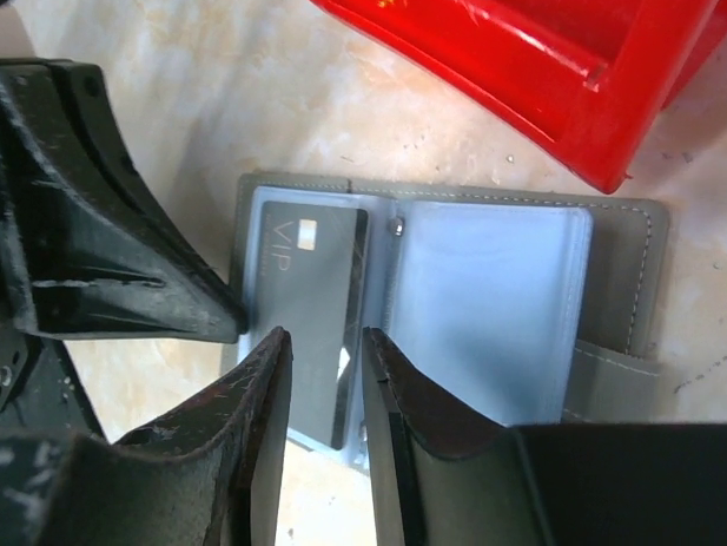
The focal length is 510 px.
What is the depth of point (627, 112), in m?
0.099
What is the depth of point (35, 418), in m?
0.332
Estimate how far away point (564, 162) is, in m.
0.120
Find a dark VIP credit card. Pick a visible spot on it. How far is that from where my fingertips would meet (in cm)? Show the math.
Where the fingertips would meet: at (328, 337), depth ≈ 14.9 cm
Dark VIP credit card: at (311, 244), depth ≈ 18.6 cm
Ahead = object depth − fingertip depth = 18.6 − 14.9 = 3.7 cm
Right of the fingertips ≈ -0.7 cm
Down from the fingertips ≈ -2.8 cm
Distance = √(ahead² + right² + down²) = √(3.7² + (-0.7)² + (-2.8)²) = 4.7 cm
